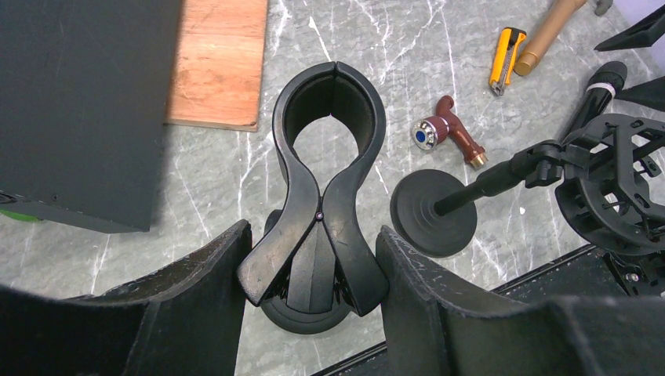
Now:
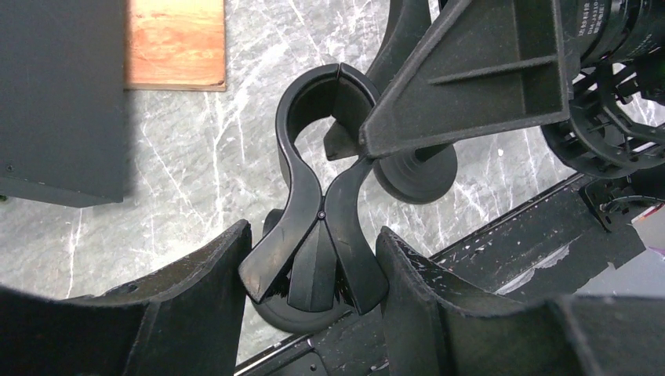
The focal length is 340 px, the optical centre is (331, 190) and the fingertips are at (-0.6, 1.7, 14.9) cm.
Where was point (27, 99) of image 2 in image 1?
[77, 134]
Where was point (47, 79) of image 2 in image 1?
[97, 115]
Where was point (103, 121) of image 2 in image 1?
[141, 155]
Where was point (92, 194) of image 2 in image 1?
[123, 223]
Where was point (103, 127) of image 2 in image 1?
[140, 160]
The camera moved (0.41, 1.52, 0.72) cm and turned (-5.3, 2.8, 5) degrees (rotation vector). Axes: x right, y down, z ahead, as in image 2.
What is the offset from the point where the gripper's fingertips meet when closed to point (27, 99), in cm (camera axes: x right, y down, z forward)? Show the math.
Match in image 1: (77, 134)
Lens distortion: small
Without the rotation = (77, 134) rotated by (5.3, -2.8, -5) degrees = (40, 123)
Shift in y = 123 - 99 = 24 px
Pixels from centre = 123 - 190 = -67 px
Depth = (focal length * move down - pixels from centre * move ahead) / shift = (340 * 1.52 - (-67) * 0.72) / 24 = (516.8 - (-48.24)) / 24 = 565.04 / 24 = 23.5 cm
Right of the camera: about -21.4 cm
Down from the camera: about -6.3 cm
From the fingertips = (right, down, depth) - fingertips = (-21.4, -6.3, 23.5) - (-0.6, 1.7, 14.9) = (-20.8, -8.0, 8.6) cm
If I closed now, would that point be between the fingertips? no
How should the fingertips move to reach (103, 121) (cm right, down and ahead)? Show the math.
Match in image 1: (141, 155)
Lens distortion: small
Without the rotation = (141, 155) rotated by (5.3, -2.8, -5) degrees = (112, 140)
Shift in y = 140 - 121 = 19 px
Pixels from centre = 140 - 190 = -50 px
Depth = (focal length * move down - pixels from centre * move ahead) / shift = (340 * 1.52 - (-50) * 0.72) / 19 = (516.8 - (-36)) / 19 = 552.8 / 19 = 29.1 cm
Right of the camera: about -19.8 cm
Down from the camera: about -5.9 cm
From the fingertips = (right, down, depth) - fingertips = (-19.8, -5.9, 29.1) - (-0.6, 1.7, 14.9) = (-19.2, -7.6, 14.2) cm
If I closed now, would that point be between the fingertips? no
